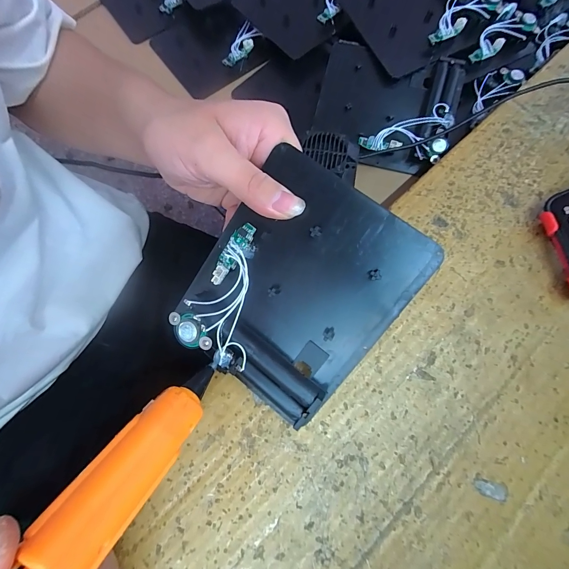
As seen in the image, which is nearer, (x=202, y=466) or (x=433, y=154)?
(x=202, y=466)

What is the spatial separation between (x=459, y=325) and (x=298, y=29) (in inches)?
13.47

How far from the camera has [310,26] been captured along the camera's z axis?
0.337 meters

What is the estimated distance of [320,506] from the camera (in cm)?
18.0

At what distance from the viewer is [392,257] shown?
0.169 metres

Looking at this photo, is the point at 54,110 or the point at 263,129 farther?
the point at 54,110

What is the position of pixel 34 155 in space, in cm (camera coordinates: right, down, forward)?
(-23.7, -12.3, 29.8)

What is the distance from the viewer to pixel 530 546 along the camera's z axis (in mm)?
175

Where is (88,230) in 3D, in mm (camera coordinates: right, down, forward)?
(-199, -55, 318)

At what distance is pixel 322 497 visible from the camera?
7.15 inches

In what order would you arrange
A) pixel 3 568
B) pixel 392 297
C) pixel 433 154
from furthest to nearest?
pixel 433 154 → pixel 392 297 → pixel 3 568

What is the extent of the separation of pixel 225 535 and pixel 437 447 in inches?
5.24

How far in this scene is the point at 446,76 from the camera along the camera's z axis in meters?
0.304

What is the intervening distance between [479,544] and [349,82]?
1.237 ft

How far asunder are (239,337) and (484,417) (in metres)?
0.160

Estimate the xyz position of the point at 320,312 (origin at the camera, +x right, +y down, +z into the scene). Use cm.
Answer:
(2.1, 1.6, 18.6)

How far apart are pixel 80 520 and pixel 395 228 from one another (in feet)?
0.598

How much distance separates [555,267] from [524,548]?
7.14 inches

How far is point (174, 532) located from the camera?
0.580 ft

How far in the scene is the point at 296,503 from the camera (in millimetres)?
181

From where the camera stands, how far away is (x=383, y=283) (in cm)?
17.2

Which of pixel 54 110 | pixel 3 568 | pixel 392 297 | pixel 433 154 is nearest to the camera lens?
pixel 3 568

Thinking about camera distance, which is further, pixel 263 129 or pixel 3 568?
pixel 263 129
